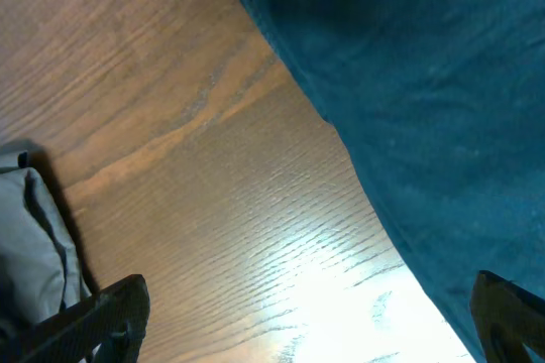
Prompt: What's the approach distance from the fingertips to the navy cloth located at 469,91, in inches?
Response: 6

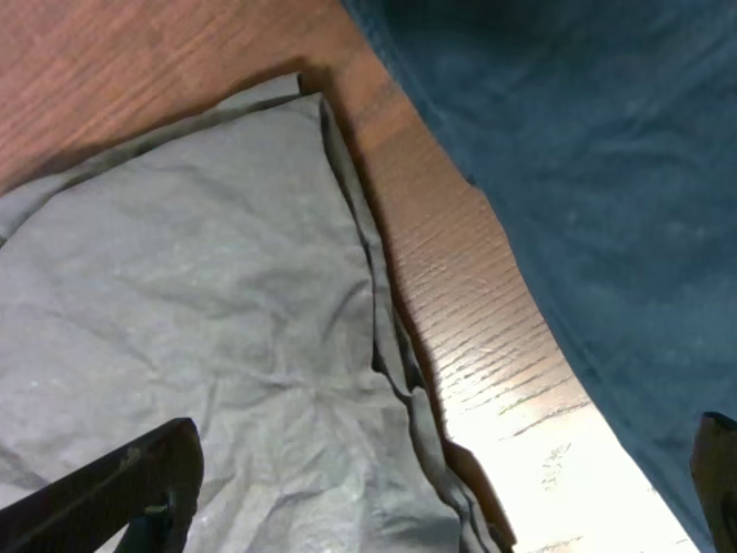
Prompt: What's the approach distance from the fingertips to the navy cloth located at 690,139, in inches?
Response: 6

